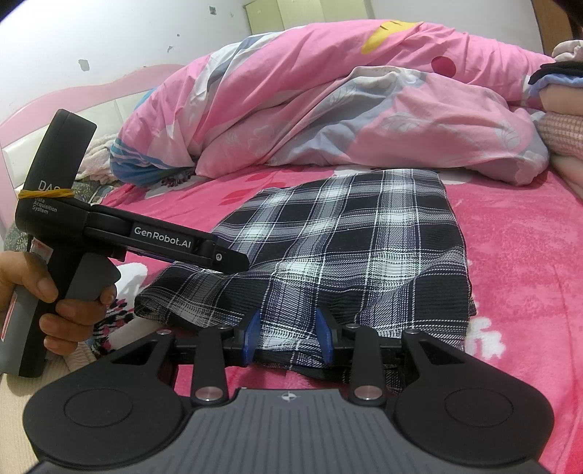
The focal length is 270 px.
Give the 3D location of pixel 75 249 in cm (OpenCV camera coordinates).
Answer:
(-14.3, -0.5, 14.3)

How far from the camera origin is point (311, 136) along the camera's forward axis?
0.489 metres

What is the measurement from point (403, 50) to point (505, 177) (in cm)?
29.0

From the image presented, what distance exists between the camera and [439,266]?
0.145 metres

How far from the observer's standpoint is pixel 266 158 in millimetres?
560

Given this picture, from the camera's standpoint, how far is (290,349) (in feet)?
0.482

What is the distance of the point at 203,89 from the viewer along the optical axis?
469 mm

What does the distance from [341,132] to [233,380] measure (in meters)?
0.434

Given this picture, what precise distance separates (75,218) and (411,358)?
0.182m

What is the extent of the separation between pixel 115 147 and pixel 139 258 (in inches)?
17.21

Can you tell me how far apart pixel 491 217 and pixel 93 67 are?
165.1 cm

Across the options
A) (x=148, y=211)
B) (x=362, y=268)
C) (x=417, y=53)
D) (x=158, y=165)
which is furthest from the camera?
(x=158, y=165)

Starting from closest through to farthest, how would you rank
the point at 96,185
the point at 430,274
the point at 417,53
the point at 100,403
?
the point at 100,403
the point at 430,274
the point at 417,53
the point at 96,185

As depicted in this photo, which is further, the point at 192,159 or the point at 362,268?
the point at 192,159

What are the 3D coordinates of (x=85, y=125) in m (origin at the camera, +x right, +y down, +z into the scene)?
(-0.138, -0.088, 0.131)

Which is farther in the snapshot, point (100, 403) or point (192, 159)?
point (192, 159)

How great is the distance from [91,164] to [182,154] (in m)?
0.508

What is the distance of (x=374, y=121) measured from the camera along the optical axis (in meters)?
0.389

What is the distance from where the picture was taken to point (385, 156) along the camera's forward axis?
0.410 metres

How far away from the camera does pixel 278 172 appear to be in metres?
0.540

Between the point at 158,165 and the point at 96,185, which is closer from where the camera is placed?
the point at 158,165

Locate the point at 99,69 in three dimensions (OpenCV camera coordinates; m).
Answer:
(-0.975, -0.956, 0.903)

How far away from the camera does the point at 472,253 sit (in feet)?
0.655
